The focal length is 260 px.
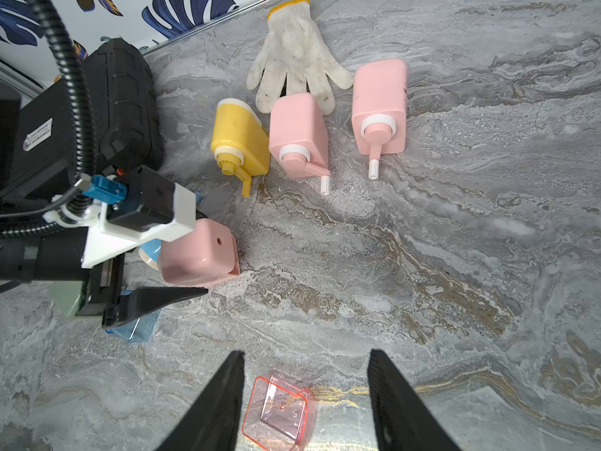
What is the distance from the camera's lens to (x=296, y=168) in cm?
29.6

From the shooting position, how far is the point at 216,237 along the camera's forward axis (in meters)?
0.289

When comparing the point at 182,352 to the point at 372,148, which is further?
the point at 182,352

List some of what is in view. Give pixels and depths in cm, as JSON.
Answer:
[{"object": "pink sharpener", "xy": [198, 254], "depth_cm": 27.4}]

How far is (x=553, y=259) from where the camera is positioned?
0.233 meters

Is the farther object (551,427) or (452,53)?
(452,53)

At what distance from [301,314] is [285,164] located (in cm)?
16.0

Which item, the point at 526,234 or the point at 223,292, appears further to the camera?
the point at 223,292

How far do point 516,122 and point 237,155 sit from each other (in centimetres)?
32.2

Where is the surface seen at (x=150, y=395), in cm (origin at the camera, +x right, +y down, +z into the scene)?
(-18.8, 19.8, 33.2)

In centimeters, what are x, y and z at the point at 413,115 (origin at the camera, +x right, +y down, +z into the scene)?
(14.6, -13.3, 32.5)

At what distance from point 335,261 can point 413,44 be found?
1.024ft

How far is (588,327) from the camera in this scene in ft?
0.696

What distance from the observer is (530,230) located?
0.806 ft

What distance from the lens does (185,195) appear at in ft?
0.722

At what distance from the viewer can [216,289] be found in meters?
0.345

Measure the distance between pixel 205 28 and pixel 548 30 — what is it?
1.935ft

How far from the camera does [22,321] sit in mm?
452
